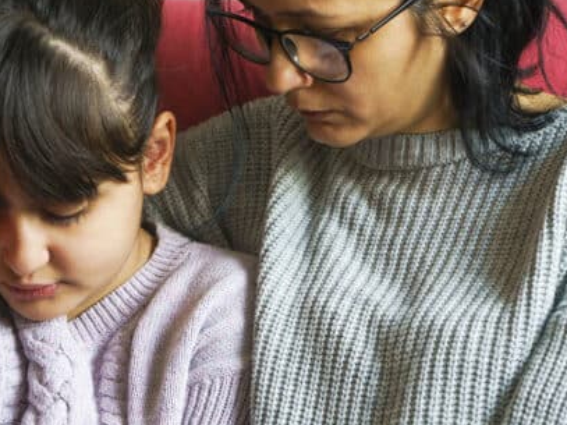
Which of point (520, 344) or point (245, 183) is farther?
point (245, 183)

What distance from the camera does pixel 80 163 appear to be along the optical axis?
1.05 metres

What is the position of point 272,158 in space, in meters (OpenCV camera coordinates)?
(-0.01, -0.06, 1.32)

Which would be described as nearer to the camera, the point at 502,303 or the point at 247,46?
the point at 502,303

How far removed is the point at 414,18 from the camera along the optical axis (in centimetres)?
112

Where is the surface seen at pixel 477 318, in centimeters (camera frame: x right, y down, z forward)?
(18, 10, 112)

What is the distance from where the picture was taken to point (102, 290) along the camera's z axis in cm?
122

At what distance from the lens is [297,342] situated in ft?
3.93

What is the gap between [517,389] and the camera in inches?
42.4

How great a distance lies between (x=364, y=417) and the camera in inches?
45.7

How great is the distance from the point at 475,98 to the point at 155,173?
33 cm

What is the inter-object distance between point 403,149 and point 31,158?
39 cm

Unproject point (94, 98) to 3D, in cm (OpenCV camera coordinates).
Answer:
(-17, -10, 108)

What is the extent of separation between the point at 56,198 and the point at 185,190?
1.04 ft

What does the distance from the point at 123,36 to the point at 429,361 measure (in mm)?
425

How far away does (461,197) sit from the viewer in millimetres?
1194

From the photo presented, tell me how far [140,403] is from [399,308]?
0.89ft

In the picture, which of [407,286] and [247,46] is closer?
[407,286]

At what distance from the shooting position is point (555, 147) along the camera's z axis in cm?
117

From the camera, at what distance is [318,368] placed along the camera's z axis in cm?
119

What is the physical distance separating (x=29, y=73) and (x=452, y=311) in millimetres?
452
